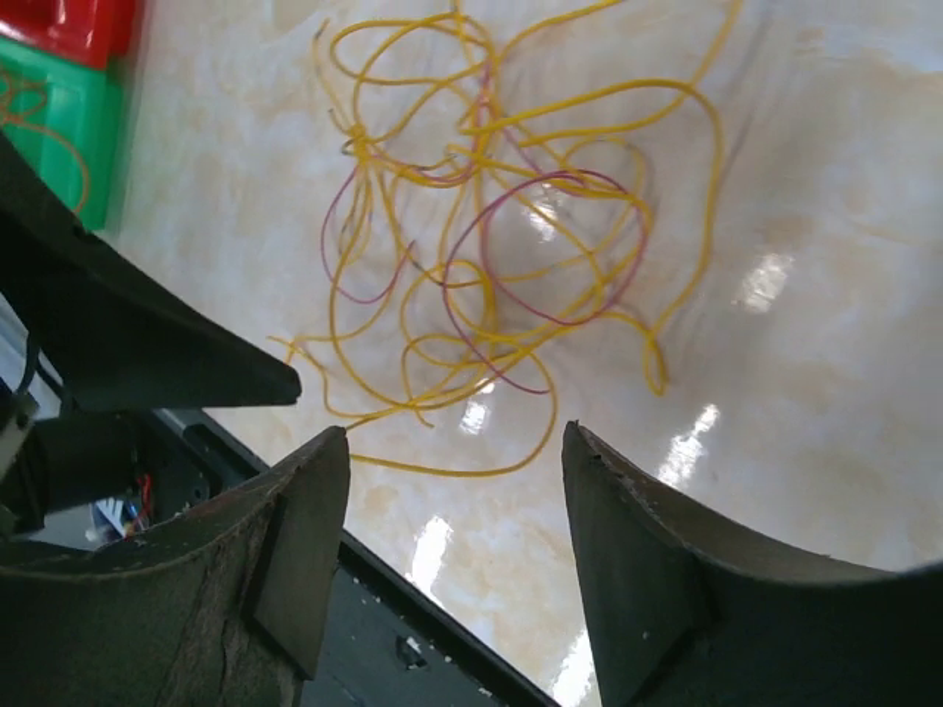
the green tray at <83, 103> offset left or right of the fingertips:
left: 23 cm
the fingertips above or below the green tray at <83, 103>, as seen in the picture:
below
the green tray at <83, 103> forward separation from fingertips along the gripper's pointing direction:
27 cm
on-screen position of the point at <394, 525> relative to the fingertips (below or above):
below
